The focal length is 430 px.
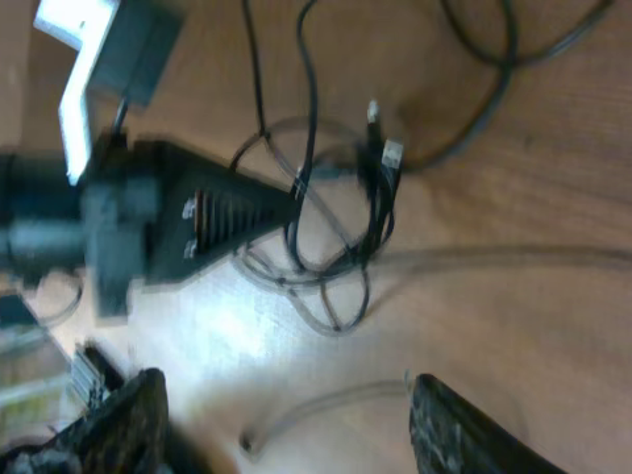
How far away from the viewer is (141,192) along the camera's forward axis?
16.9cm

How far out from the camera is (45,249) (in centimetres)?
17.6

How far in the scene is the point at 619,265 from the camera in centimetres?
20.7

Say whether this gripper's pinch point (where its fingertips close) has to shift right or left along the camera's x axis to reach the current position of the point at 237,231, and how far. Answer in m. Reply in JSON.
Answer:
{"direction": "left", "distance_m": 0.036}

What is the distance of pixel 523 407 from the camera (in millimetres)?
234

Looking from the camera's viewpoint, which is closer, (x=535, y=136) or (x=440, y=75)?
(x=535, y=136)

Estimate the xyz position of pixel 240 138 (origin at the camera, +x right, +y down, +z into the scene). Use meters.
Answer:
(-0.067, -0.086, 0.370)

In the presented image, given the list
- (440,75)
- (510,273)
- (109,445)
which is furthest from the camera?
(440,75)

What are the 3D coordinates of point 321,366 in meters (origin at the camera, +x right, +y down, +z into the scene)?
(0.004, 0.097, 0.320)

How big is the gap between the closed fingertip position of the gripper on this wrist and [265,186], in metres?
0.146

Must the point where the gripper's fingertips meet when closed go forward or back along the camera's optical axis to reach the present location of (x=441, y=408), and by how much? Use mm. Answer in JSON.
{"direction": "back", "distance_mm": 17}

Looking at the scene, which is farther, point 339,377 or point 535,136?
point 339,377

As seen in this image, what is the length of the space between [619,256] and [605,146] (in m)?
0.052

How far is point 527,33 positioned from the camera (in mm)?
229

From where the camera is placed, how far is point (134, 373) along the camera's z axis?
498 millimetres

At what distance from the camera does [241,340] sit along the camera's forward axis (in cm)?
37.6

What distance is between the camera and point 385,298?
285mm

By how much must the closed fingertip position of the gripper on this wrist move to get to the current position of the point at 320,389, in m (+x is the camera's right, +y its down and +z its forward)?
(0.009, 0.080, 0.227)

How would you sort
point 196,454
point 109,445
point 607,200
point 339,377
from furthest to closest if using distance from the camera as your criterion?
1. point 196,454
2. point 339,377
3. point 607,200
4. point 109,445

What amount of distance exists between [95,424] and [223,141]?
34.4 cm

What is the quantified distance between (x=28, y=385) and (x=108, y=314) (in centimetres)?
213.7

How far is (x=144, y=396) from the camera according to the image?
3.10 inches

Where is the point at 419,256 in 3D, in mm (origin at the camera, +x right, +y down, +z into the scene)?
(64, 12, 269)

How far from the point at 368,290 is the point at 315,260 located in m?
0.049

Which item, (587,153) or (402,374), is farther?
(402,374)

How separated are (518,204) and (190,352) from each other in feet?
1.085

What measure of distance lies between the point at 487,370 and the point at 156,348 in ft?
1.168
